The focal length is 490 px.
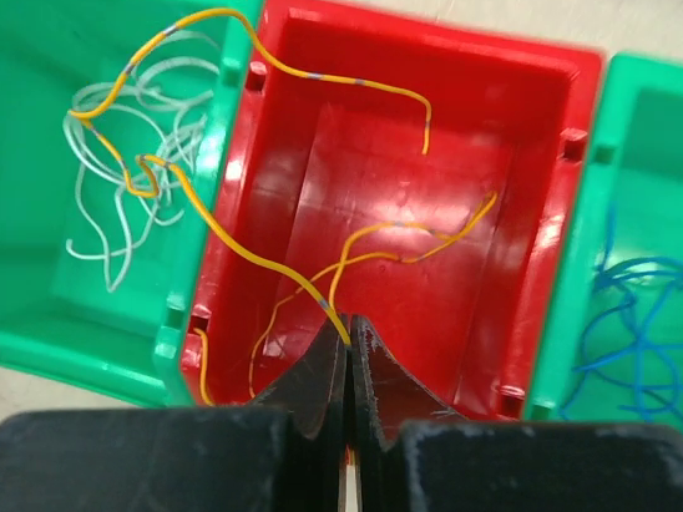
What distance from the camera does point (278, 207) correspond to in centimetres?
21.7

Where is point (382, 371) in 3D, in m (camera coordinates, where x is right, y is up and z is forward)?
(0.008, -0.023, 0.096)

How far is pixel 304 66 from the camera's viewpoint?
0.20 metres

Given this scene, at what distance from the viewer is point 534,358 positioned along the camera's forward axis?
16.1cm

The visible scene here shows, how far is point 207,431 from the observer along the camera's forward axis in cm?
3.3

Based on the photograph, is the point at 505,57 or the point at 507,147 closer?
the point at 505,57

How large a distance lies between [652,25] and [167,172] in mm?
251

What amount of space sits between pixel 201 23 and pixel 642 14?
20.6cm

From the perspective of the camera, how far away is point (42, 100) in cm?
23.0

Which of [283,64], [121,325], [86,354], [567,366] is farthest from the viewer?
[121,325]

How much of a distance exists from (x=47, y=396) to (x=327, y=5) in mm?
246

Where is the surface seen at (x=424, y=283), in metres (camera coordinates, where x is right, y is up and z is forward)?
(0.041, -0.014, 0.240)

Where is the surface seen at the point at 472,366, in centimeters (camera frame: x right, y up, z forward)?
(5.7, -4.8, 21.1)

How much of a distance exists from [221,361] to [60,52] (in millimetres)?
165

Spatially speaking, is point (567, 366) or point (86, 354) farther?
point (86, 354)

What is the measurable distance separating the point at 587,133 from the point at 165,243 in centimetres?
20.3

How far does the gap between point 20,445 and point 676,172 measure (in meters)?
0.26

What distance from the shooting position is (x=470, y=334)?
0.23 metres

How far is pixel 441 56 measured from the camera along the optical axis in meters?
0.17

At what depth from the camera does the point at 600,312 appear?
0.753 feet

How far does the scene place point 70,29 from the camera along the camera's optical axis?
0.738 ft

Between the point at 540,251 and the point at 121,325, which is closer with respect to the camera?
the point at 540,251

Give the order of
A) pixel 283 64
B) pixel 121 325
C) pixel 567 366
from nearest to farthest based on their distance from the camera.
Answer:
pixel 567 366 → pixel 283 64 → pixel 121 325
